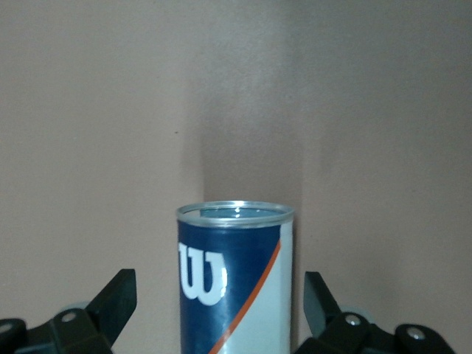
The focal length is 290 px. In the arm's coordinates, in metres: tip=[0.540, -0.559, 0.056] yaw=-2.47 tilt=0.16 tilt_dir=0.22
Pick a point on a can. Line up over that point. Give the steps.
Can: at (234, 243)
Where the gripper would land: (220, 288)
Offset right in the image ≈ 0.010 m
Offset up in the image ≈ 0.029 m
Image right, in the arm's axes = (cos(yaw), sin(yaw)) = (cos(-2.47), sin(-2.47)) = (-0.783, -0.622)
Image up, in the arm's axes = (-sin(yaw), cos(yaw)) = (0.622, -0.783)
Move = offset right × image right + offset up × image up = 0.010 × (-0.783, -0.622) + 0.029 × (0.622, -0.783) = (0.010, -0.029) m
New position = tip + move = (0.540, -0.559) + (0.010, -0.029) = (0.550, -0.588) m
Distance to move = √(0.010² + (-0.029)²) = 0.031 m
Lined up before moving (within 0.02 m)? 0.031 ≥ 0.02, so no
